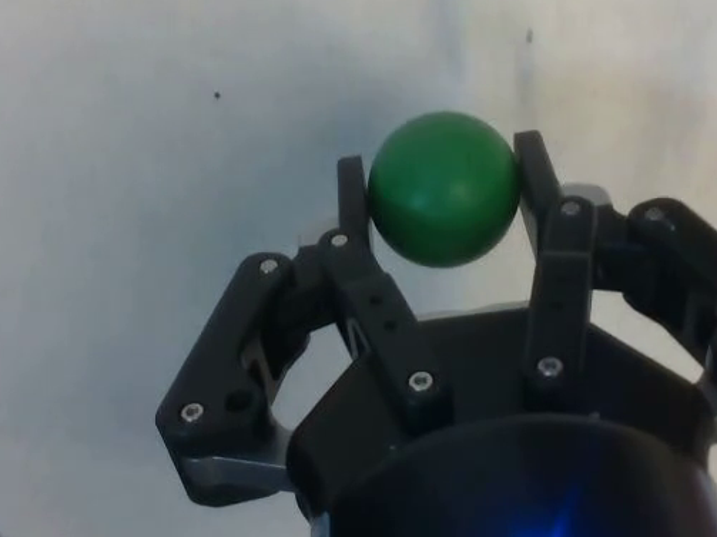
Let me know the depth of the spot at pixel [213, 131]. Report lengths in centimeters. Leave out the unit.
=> 33.3
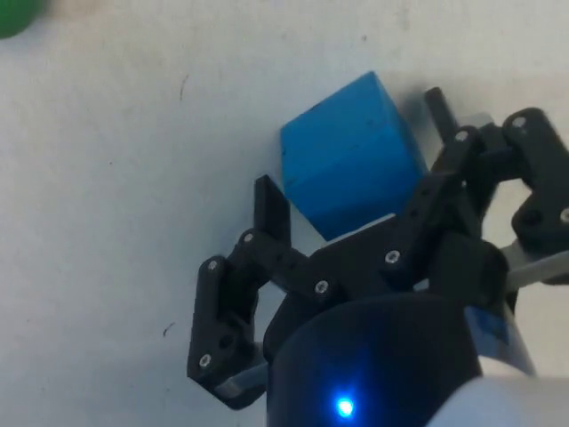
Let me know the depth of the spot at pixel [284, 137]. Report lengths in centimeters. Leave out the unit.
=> 24.6
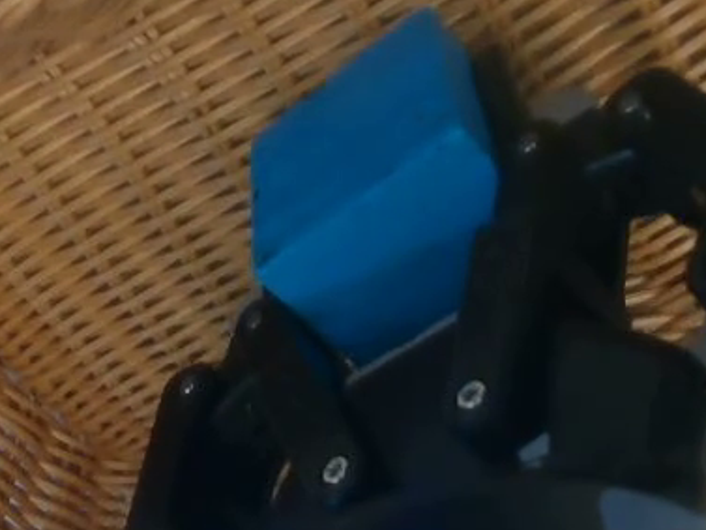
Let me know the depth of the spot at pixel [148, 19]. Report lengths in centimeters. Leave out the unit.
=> 26.8
